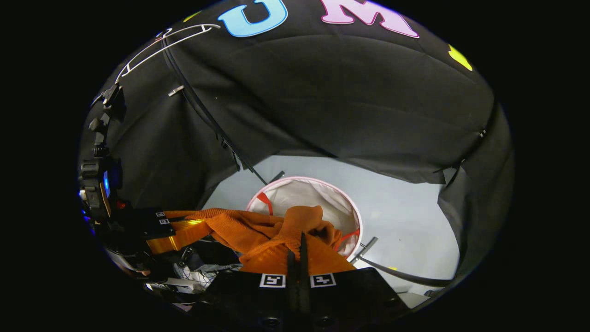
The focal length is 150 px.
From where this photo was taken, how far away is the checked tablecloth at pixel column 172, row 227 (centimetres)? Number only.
not in frame
